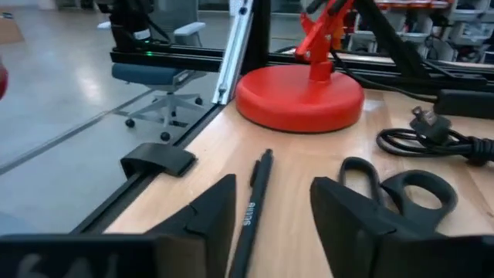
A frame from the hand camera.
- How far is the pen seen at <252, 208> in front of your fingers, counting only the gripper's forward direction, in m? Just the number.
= 0.038
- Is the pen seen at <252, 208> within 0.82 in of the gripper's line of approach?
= No.
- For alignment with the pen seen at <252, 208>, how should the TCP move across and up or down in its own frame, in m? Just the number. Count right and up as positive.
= -0.008, -0.041
